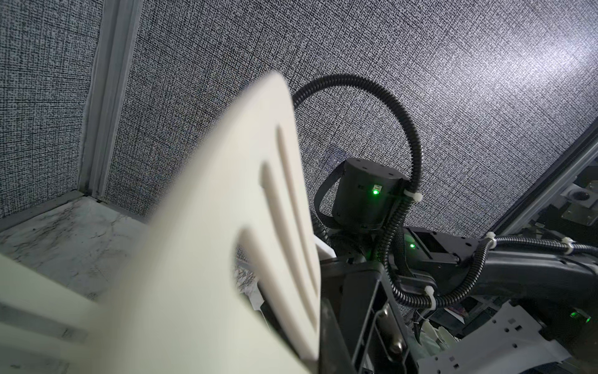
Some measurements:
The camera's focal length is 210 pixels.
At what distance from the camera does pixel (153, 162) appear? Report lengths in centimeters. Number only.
51.2
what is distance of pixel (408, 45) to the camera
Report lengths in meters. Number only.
0.432
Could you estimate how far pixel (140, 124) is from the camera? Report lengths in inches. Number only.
18.9
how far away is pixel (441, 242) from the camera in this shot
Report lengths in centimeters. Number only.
22.7
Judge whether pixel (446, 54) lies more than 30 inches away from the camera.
No
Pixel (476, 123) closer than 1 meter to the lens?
Yes
